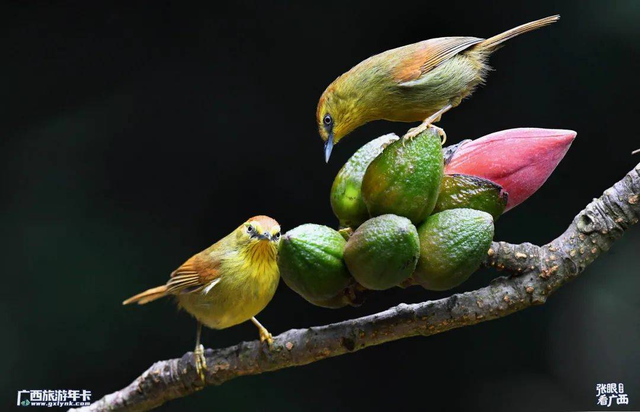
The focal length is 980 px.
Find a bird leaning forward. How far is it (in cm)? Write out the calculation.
Position in the image: (409, 84)
Endpoints: (317, 123), (559, 17)
Apparent size = √((559 - 317)² + (123 - 17)²) = 264 px
Physical size ≈ 10.8 cm
Depth = focal length · physical size / apparent size = 980 · 10.8 / 264 = 40.1 cm
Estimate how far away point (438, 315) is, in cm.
37.4
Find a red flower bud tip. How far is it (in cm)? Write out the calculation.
Position in the image: (513, 159)
Endpoints: (444, 169), (568, 149)
Apparent size = √((568 - 444)² + (169 - 149)²) = 126 px
Physical size ≈ 4.6 cm
Depth = focal length · physical size / apparent size = 980 · 4.6 / 126 = 35.8 cm
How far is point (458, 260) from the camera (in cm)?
33.0
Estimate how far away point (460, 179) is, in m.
0.35
